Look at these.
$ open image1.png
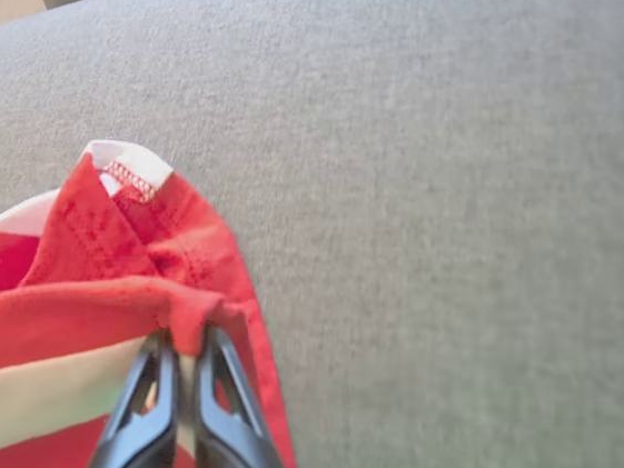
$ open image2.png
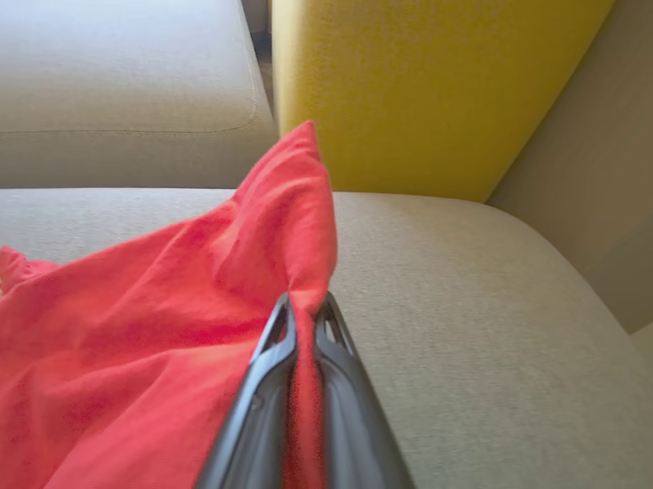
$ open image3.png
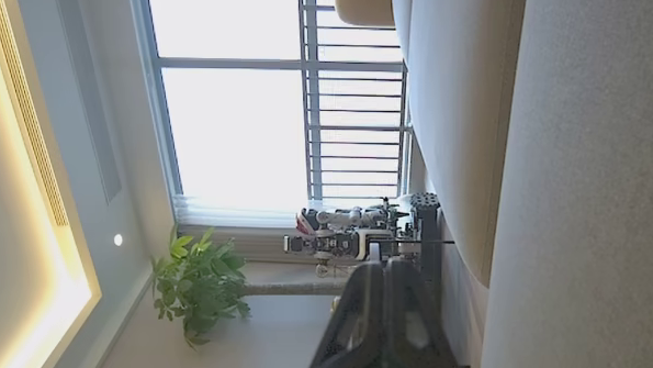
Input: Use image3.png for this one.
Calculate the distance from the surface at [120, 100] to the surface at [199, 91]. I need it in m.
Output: 0.587
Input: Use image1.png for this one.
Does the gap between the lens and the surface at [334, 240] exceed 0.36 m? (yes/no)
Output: no
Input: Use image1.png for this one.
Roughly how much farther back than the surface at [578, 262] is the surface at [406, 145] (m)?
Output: 0.030
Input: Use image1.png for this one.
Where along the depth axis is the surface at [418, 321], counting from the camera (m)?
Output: 0.158
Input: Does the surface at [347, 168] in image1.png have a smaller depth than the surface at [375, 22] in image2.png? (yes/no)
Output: yes
